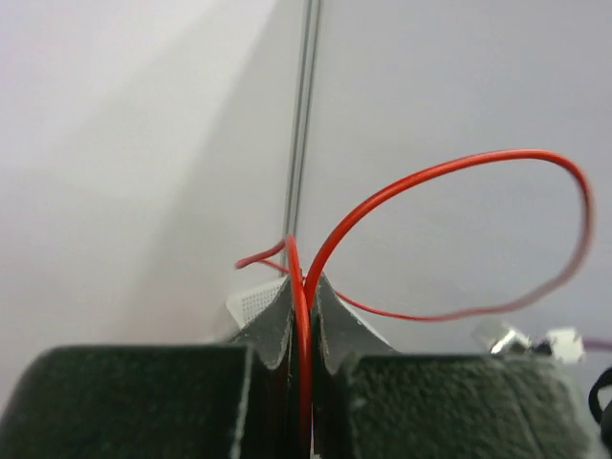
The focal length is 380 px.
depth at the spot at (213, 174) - 749 millimeters
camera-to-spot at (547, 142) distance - 617 millimeters
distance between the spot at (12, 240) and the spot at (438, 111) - 719 millimeters
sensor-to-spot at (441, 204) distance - 760 millimeters
